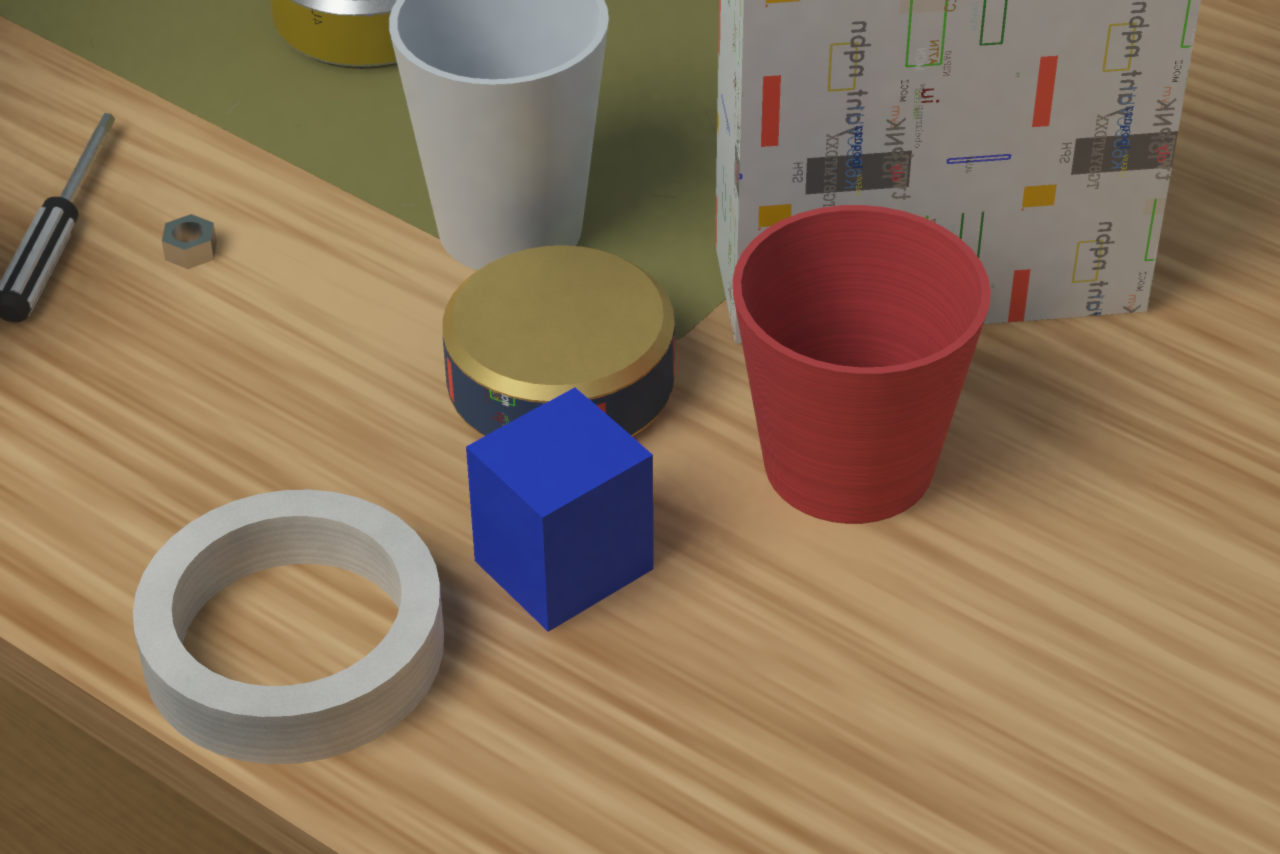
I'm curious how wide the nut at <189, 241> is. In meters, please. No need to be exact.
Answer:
I'd put it at 0.02 metres.
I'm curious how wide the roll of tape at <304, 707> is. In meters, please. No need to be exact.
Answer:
I'd put it at 0.10 metres.
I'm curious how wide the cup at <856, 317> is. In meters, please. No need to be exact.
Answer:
I'd put it at 0.08 metres.
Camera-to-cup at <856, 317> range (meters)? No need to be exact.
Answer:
Around 0.92 metres.
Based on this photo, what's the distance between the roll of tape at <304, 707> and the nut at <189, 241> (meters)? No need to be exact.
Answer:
The distance is about 0.27 metres.
